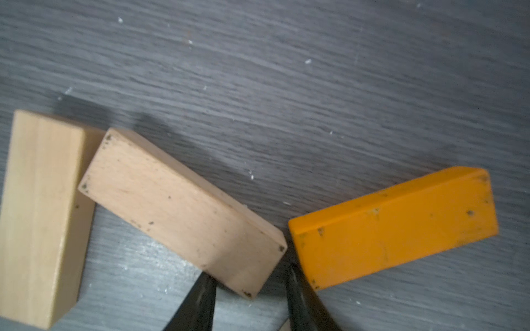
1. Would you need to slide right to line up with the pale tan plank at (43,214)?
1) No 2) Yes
1
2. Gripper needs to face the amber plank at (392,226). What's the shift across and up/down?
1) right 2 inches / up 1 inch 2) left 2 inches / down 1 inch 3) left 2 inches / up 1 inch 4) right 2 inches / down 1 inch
1
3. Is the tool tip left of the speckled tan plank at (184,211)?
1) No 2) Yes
1
